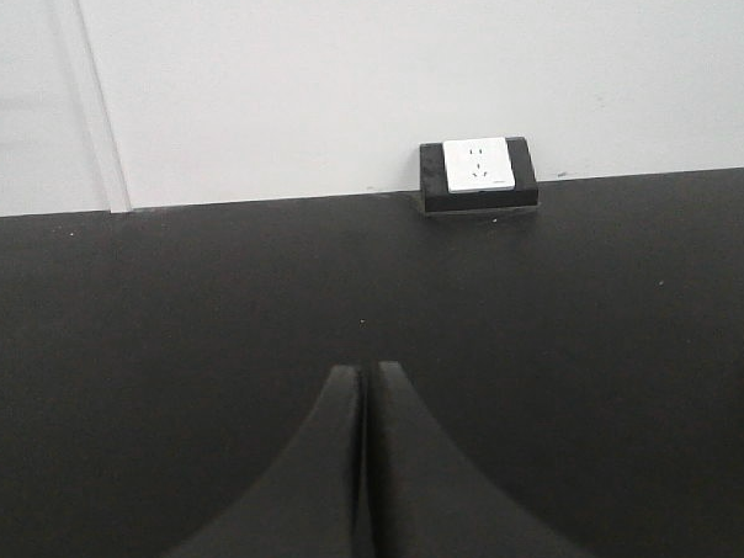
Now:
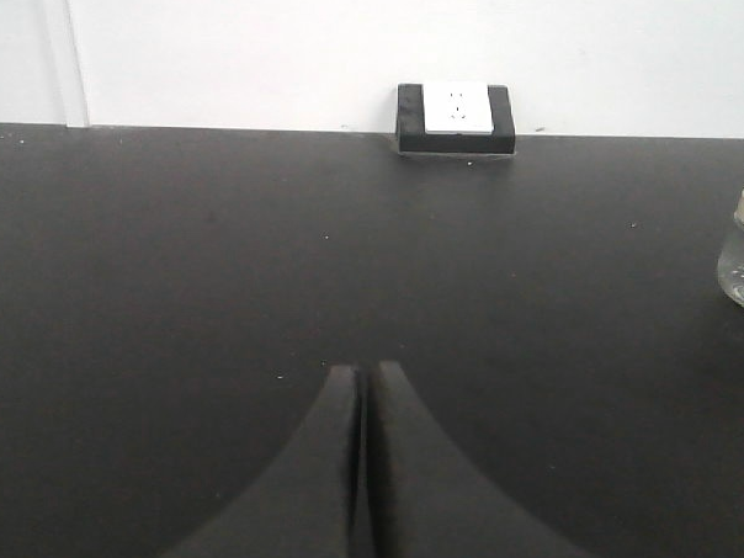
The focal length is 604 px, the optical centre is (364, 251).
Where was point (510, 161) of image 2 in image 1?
[534, 214]
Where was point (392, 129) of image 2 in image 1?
[417, 187]
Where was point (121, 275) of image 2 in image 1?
[174, 377]
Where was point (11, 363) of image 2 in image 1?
[84, 483]
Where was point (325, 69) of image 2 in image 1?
[348, 137]
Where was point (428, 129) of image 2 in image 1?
[451, 189]
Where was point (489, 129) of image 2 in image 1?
[511, 184]
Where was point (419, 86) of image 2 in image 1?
[439, 146]
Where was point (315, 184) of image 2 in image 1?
[347, 257]
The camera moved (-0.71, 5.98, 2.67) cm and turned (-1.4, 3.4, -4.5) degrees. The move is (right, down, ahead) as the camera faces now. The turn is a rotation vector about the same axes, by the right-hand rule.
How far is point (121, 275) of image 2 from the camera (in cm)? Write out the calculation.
Match in image 1: (174, 377)
Lens distortion: small
With the camera's turn undone = (174, 377) rotated by (1.4, -3.4, 4.5) degrees = (126, 347)
Parallax in y = 347 - 275 = 72 px
Pixels from centre = 347 - 251 = 96 px
Depth = (focal length · move down - pixels from centre · move ahead) / parallax = (604 · 5.98 - 96 · 2.67) / 72 = (3611.92 - 256.32) / 72 = 3355.6 / 72 = 46.6 cm
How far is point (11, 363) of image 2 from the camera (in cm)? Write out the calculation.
Match in image 1: (84, 483)
Lens distortion: small
With the camera's turn undone = (84, 483) rotated by (1.4, -3.4, 4.5) degrees = (25, 449)
Parallax in y = 449 - 363 = 86 px
Pixels from centre = 449 - 251 = 198 px
Depth = (focal length · move down - pixels from centre · move ahead) / parallax = (604 · 5.98 - 198 · 2.67) / 86 = (3611.92 - 528.66) / 86 = 3083.26 / 86 = 35.9 cm
